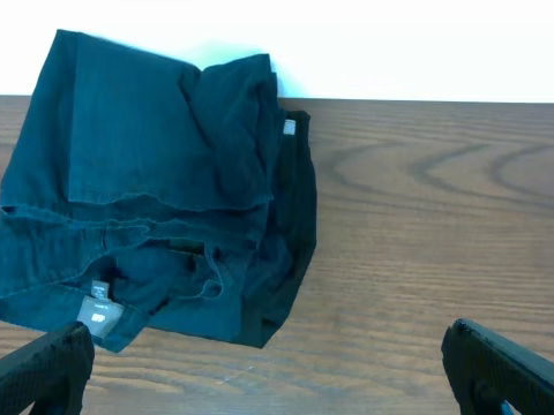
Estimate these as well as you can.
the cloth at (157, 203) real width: 30 centimetres
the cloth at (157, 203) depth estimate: 32 centimetres
